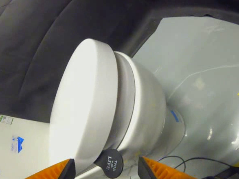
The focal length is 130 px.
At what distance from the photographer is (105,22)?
0.715 metres

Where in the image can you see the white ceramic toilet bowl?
(145,117)

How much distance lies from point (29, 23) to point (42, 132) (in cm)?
67.2

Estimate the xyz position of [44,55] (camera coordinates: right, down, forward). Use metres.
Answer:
(-0.436, -0.245, 0.682)

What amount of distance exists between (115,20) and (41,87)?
69.1cm

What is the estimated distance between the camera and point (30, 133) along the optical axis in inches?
16.54

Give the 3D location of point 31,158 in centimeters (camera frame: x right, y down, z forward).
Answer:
(-30.0, 26.7, 32.5)

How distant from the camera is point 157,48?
29.25 inches

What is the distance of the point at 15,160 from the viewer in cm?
27.9

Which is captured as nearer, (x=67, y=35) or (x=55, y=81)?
(x=67, y=35)

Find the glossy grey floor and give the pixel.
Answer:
(220, 76)

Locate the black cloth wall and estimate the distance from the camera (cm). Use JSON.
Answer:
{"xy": [25, 56], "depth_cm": 62.9}

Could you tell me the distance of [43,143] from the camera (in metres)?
0.417

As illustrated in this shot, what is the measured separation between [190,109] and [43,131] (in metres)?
0.616

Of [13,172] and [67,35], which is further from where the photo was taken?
[67,35]

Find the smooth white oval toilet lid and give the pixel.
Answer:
[82, 104]

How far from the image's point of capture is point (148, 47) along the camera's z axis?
813 mm

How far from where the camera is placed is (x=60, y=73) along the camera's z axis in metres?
0.794

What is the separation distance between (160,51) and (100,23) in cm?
39.3

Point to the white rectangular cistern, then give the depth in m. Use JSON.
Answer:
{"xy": [13, 148], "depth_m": 0.313}

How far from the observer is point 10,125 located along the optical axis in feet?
1.262

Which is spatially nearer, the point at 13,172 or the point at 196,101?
the point at 13,172
